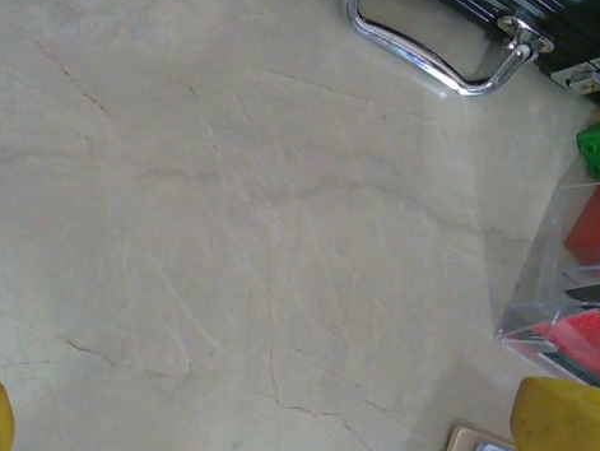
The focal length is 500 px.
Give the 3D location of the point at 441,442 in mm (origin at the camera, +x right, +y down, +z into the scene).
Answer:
(77, 119, 281)

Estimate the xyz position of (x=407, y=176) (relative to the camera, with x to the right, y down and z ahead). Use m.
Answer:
(0.057, -0.026, 0.274)

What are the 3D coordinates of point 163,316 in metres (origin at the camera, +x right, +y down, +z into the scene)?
(-0.061, 0.041, 0.219)

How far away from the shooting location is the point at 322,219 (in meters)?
0.253

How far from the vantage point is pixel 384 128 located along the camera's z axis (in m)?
0.268

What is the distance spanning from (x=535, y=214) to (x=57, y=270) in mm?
267

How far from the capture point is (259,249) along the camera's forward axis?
0.782 ft

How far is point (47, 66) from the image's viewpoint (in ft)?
0.658

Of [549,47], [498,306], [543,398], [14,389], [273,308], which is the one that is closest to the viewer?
[543,398]

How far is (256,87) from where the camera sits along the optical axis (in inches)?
9.42

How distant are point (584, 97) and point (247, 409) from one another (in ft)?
0.895

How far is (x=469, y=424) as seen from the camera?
0.289 meters

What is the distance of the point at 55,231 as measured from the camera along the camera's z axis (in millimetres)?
201

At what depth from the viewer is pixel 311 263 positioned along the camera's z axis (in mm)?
250

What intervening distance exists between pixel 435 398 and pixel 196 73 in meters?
0.210

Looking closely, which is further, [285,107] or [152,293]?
[285,107]

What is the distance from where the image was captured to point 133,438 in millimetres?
213

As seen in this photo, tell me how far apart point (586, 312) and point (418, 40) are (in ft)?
0.541

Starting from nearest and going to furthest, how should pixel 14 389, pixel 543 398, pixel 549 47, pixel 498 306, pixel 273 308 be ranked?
pixel 543 398 < pixel 14 389 < pixel 273 308 < pixel 549 47 < pixel 498 306

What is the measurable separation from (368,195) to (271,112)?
0.218 ft

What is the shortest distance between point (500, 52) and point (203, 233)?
0.673 ft

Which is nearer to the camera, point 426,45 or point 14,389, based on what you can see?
point 14,389

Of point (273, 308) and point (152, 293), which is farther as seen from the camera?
point (273, 308)
